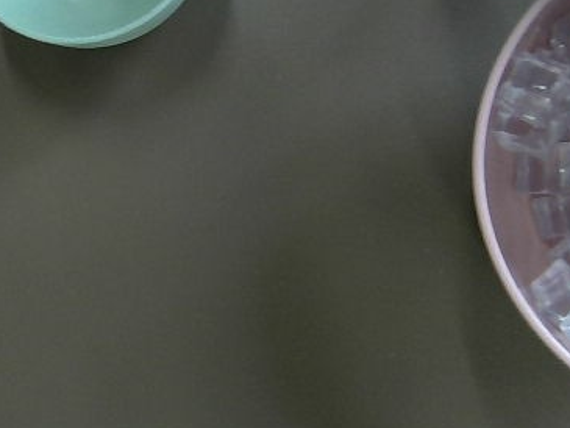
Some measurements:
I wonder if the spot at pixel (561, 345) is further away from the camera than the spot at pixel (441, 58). No.
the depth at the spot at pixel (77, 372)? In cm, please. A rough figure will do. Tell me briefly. Maybe 39 cm.
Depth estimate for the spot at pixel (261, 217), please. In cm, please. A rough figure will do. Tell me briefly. Roughly 39 cm.
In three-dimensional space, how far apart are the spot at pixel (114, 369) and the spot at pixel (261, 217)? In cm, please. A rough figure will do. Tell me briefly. Looks like 12 cm.
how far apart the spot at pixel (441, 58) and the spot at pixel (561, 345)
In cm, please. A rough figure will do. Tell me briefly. Around 17 cm.
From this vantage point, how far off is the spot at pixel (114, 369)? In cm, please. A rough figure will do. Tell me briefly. Approximately 39 cm.
